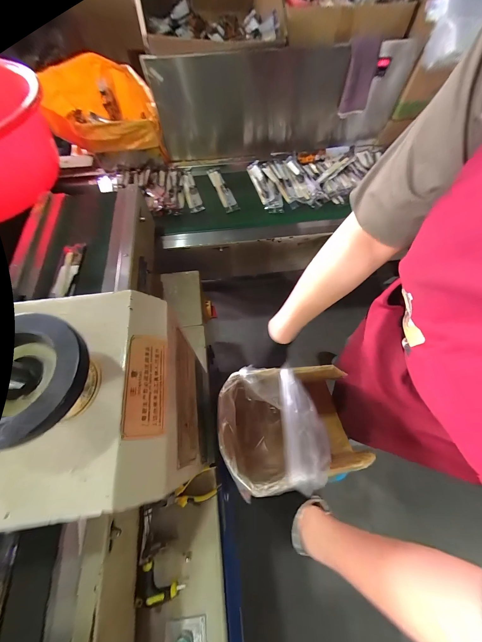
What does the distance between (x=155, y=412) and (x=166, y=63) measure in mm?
1008

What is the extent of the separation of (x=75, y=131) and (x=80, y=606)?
122.2 cm

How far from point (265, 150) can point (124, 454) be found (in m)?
1.256

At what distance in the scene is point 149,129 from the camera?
2.639ft

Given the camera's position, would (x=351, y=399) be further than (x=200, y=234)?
No

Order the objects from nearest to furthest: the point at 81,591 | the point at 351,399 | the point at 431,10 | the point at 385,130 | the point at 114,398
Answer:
the point at 114,398 → the point at 81,591 → the point at 351,399 → the point at 431,10 → the point at 385,130

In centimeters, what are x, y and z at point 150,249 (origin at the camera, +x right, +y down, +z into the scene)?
(-26.3, -20.7, 68.9)

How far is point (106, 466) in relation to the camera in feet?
0.628

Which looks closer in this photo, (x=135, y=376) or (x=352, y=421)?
(x=135, y=376)

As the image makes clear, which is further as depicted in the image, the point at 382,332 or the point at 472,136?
the point at 382,332

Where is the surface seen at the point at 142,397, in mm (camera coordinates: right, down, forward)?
(-96, 74, 230)

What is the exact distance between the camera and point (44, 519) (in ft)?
0.578

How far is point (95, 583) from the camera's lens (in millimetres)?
347

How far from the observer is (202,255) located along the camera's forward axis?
2.879 feet

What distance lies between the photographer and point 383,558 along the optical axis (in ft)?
0.854

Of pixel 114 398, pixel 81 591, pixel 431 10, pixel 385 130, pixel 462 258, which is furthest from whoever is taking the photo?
pixel 385 130

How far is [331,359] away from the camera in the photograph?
1.312 m

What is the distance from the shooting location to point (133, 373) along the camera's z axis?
0.232 metres

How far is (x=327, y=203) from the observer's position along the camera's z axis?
926mm

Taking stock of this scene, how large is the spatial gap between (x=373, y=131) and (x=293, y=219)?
740 mm

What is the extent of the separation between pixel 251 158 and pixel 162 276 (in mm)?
675

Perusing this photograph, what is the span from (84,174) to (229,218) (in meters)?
0.611

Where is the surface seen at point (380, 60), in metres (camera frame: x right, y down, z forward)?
(0.481, -0.899, 0.819)
